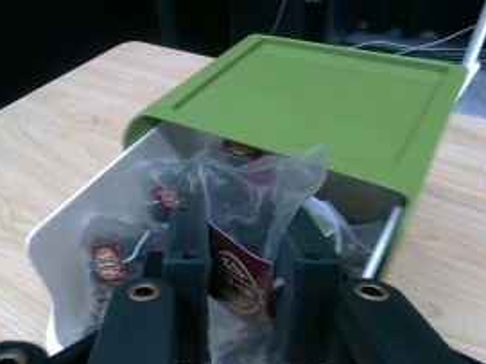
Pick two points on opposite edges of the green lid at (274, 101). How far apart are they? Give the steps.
True size: about 13.7 cm
Edges: (182, 83), (440, 135)
Size in pixels = sqrt((440 - 182)^2 + (135 - 83)^2) = 263 px
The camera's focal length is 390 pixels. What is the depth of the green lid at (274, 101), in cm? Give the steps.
Distance from the camera = focal length * true size / size in pixels = 390 * 13.7 / 263 = 20.3 cm
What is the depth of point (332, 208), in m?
0.170
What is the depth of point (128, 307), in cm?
6.6
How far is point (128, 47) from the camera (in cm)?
61.6
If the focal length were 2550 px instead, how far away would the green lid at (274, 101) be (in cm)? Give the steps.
Distance from the camera = focal length * true size / size in pixels = 2550 * 13.7 / 263 = 132.8 cm
